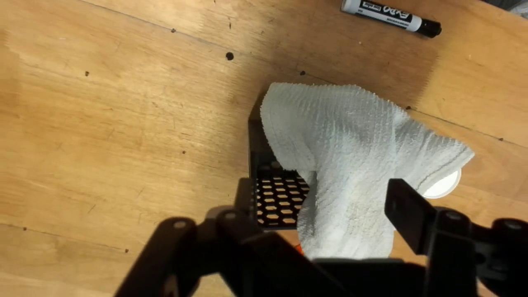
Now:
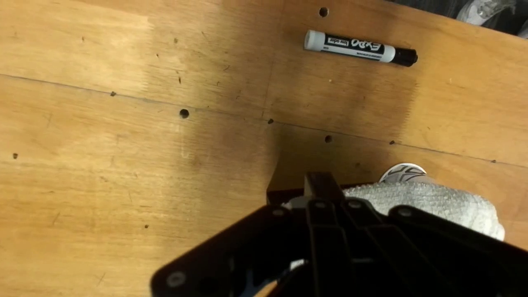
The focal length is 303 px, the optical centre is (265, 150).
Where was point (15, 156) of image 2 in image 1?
[86, 73]
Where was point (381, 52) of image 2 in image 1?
[409, 20]
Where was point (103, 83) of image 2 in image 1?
[166, 20]
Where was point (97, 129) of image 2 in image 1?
[155, 59]
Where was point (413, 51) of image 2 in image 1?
[438, 24]
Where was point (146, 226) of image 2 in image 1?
[183, 152]
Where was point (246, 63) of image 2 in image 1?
[288, 18]
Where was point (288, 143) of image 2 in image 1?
hidden
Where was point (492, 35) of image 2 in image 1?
[514, 19]
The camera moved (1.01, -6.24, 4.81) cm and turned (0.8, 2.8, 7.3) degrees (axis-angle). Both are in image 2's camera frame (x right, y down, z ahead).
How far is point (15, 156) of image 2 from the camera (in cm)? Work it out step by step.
Match in image 1: (86, 73)
Lens distortion: small
Corrected for the turn = (86, 73) rotated by (-0.8, -2.8, -7.3) degrees = (58, 100)
Parallax in y = 100 − 156 = -56 px
Pixels from centre = 100 − 150 = -50 px
Depth = (focal length × move down − pixels from centre × move ahead) / parallax = (303 × (-6.24) − (-50) × 4.81) / (-56) = (-1890.72 − (-240.5)) / (-56) = -1650.22 / (-56) = 29.5 cm
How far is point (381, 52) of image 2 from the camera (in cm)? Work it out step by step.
Match in image 1: (409, 20)
Lens distortion: small
Corrected for the turn = (409, 20) rotated by (-0.8, -2.8, -7.3) degrees = (374, 12)
Parallax in y = 12 − 52 = -40 px
Pixels from centre = 12 − 150 = -138 px
Depth = (focal length × move down − pixels from centre × move ahead) / parallax = (303 × (-6.24) − (-138) × 4.81) / (-40) = (-1890.72 − (-663.78)) / (-40) = -1226.94 / (-40) = 30.7 cm
